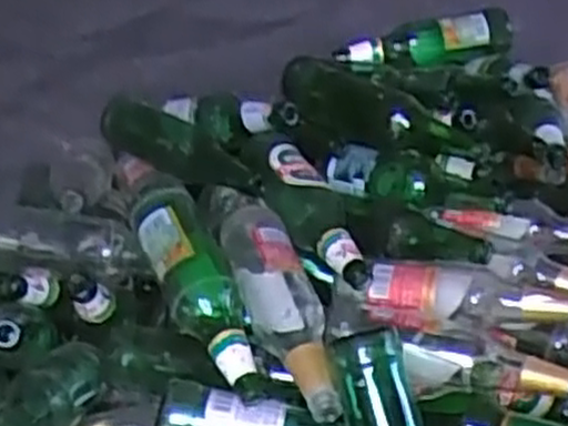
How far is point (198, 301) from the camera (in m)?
0.798
